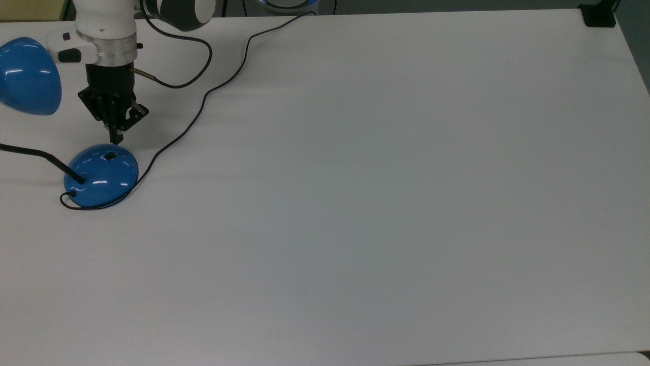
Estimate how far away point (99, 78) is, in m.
0.731
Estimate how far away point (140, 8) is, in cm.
73.1
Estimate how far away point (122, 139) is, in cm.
85.3
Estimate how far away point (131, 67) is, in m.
0.753
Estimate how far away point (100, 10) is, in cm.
65.1
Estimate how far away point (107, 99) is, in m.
0.789
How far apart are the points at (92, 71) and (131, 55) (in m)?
0.068
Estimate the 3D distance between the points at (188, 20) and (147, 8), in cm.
7.0
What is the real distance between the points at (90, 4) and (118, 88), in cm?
14.5
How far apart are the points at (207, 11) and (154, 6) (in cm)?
8.1
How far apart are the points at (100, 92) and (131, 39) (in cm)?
10.7
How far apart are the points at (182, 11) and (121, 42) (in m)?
0.105
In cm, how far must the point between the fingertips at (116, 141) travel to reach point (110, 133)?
2.6
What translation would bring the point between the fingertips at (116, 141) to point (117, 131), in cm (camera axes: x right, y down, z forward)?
1.2, -1.5, -2.5
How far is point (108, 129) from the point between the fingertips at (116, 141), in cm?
3.3
